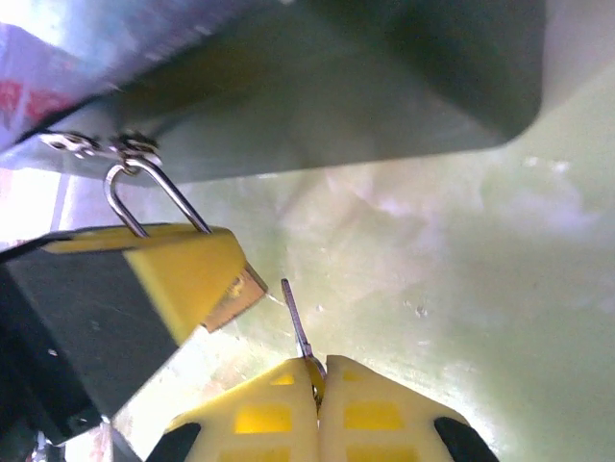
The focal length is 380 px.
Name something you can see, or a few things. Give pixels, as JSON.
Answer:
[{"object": "key", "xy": [296, 322]}]

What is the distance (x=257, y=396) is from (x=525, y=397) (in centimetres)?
7.2

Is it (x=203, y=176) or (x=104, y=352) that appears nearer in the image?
(x=104, y=352)

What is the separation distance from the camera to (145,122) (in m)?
0.11

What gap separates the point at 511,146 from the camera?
0.342 feet

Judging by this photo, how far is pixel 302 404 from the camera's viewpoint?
0.225 ft

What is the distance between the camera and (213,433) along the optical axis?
2.38 inches

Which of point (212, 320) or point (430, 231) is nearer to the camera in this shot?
point (430, 231)

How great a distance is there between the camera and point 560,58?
0.321 feet

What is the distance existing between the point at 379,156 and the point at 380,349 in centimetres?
6.5

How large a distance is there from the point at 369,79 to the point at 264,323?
0.12 meters

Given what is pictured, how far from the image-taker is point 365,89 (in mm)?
75

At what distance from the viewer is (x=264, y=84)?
2.95 inches

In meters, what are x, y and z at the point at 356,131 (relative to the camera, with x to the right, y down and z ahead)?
(0.013, -0.027, 0.101)

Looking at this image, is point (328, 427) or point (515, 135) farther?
point (515, 135)

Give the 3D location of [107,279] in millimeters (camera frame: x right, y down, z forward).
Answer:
(-61, 14, 111)

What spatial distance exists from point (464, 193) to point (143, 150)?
107mm

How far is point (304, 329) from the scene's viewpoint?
0.494 feet
